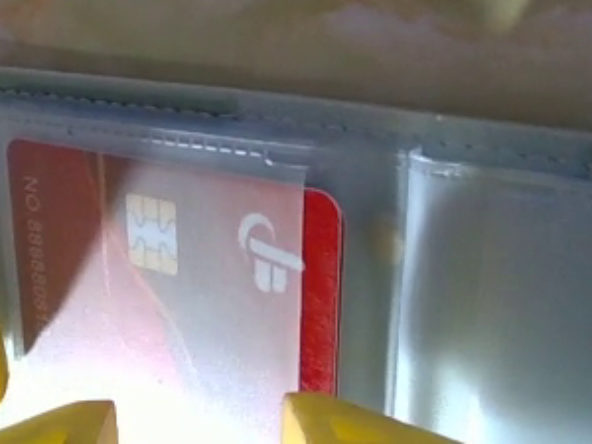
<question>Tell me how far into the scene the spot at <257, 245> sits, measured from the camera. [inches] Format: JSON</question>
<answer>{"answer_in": 3.9}</answer>
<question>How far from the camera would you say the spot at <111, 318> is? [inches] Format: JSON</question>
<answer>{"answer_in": 4.5}</answer>
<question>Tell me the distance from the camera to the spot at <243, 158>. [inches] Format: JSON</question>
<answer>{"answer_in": 3.8}</answer>
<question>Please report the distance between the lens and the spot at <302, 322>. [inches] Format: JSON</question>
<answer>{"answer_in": 4.0}</answer>
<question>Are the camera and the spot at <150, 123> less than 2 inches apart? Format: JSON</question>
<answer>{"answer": false}</answer>
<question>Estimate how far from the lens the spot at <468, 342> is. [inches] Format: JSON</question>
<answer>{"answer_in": 3.6}</answer>
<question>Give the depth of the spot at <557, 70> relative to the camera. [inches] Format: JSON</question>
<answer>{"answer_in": 3.4}</answer>
